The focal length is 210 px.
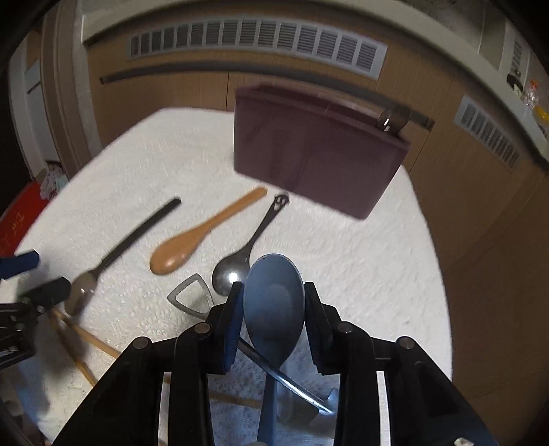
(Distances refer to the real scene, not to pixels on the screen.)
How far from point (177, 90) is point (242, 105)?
336 millimetres

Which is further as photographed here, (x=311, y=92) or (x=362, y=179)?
(x=311, y=92)

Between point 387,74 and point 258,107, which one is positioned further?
point 387,74

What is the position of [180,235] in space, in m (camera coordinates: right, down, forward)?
(-0.081, 0.002, 0.174)

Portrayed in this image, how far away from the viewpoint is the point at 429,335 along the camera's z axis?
0.480 feet

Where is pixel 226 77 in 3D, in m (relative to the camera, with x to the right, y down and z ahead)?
(-0.098, -0.324, 0.344)

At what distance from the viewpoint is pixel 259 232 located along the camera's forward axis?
195 millimetres

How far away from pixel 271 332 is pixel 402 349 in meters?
0.065

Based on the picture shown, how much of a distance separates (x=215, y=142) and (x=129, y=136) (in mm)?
185

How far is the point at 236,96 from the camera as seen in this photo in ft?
0.596

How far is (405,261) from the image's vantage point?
203 mm

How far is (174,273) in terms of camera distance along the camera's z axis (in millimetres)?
158

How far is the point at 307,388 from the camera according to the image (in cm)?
11.6

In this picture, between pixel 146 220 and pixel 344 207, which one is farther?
pixel 344 207

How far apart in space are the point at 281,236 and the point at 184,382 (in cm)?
16.2

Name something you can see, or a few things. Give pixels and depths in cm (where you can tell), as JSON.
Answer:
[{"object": "white lace-covered table", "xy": [360, 274]}, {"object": "dark maroon rectangular utensil holder", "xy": [316, 151], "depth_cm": 19.4}, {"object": "blue-grey plastic spoon", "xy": [273, 309], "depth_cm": 10.4}]

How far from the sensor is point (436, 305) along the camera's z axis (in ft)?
0.553

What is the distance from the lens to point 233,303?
0.307ft
